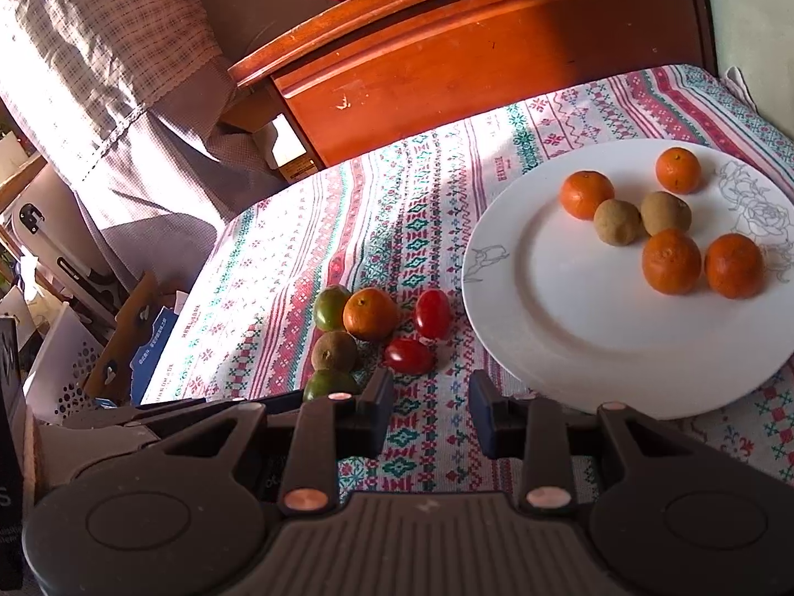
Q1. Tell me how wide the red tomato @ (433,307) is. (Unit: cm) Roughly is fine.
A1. 2 cm.

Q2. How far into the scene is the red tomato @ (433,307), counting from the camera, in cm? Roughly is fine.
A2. 23 cm.

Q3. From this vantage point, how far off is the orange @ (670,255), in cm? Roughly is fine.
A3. 17 cm.

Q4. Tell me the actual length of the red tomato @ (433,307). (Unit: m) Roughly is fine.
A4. 0.03 m.

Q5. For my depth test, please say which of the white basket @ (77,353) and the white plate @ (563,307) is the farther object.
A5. The white basket.

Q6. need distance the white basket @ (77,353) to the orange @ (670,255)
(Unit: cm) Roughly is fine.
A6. 84 cm.

